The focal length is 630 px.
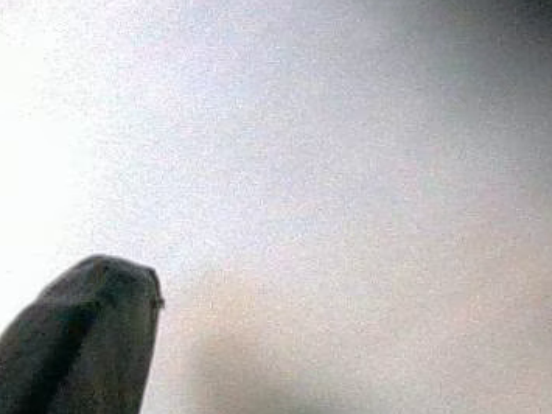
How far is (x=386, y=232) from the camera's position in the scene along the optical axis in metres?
0.139

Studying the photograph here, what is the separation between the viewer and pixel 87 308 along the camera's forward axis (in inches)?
2.95

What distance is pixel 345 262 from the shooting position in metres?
0.135

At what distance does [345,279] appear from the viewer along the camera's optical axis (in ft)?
0.436

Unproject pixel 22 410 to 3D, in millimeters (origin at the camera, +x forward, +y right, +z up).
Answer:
(61, -24, -20)

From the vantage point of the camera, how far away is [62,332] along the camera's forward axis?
71 millimetres

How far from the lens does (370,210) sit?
143mm

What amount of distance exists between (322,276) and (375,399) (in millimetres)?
28

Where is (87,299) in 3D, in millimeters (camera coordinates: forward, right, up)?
(77, -22, -11)

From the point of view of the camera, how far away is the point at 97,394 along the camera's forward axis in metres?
0.074

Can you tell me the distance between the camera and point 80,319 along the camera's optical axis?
0.073 meters

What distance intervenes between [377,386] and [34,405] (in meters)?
0.073

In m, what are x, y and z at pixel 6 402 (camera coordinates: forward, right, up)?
(0.062, -0.026, -0.019)

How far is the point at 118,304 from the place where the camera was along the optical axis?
0.081m
